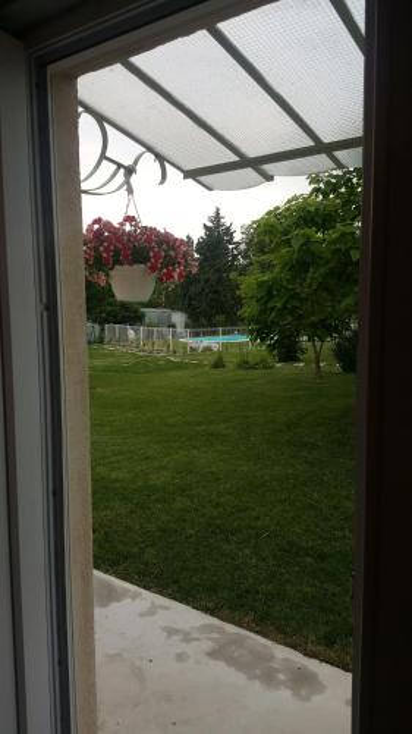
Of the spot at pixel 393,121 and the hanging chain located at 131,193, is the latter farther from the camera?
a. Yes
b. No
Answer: a
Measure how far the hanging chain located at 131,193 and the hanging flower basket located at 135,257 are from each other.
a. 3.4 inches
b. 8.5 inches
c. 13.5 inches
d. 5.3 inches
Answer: c
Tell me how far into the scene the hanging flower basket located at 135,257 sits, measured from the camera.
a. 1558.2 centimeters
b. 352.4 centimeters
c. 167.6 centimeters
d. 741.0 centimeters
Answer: b
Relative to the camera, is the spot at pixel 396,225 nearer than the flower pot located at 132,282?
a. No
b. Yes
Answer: b
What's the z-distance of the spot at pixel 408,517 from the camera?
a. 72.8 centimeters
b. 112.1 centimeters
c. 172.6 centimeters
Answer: c
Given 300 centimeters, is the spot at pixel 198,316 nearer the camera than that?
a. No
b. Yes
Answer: a
